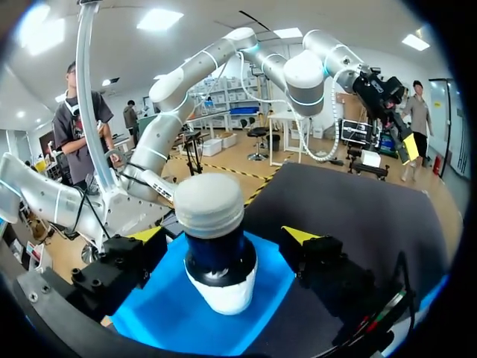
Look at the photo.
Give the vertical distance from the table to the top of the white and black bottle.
~0.205m
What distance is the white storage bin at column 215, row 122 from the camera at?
~4.610m
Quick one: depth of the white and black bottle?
~0.091m
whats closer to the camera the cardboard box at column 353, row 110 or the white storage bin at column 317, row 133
the cardboard box
